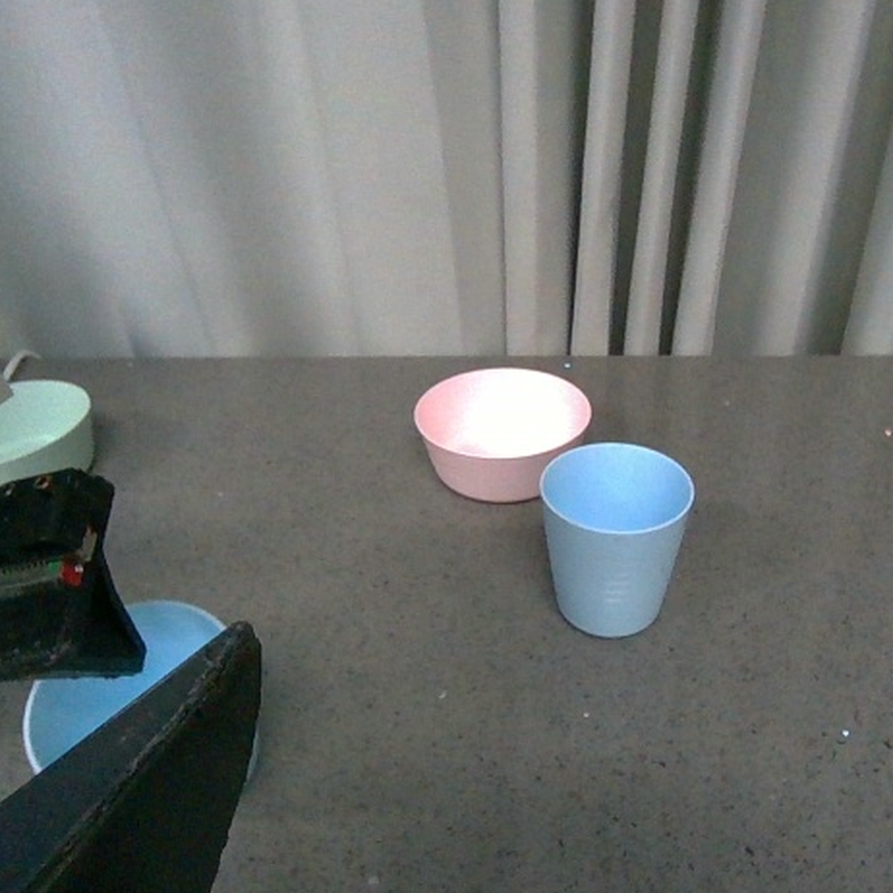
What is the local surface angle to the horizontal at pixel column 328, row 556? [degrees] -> ~0°.
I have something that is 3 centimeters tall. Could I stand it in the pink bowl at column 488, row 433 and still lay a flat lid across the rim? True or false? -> True.
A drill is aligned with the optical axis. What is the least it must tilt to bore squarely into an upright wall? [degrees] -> ~32°.
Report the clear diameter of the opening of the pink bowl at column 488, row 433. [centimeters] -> ~11 centimeters.
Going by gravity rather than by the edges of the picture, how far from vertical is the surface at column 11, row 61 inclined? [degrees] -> ~3°.
